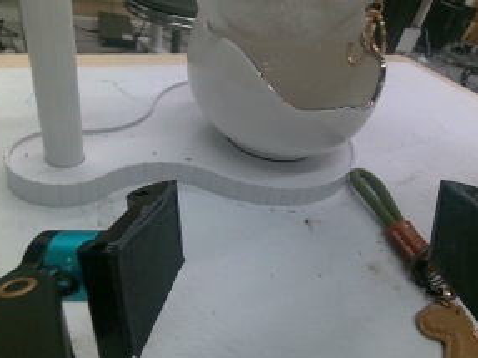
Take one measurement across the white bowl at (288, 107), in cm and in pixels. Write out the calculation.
Real size: about 12.0 cm
Edge pixels: (188, 77), (370, 113)
Size in the image = sqrt((370 - 188)^2 + (113 - 77)^2) = 186 px
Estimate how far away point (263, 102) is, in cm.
20.8
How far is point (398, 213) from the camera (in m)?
0.259
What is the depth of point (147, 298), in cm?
8.1
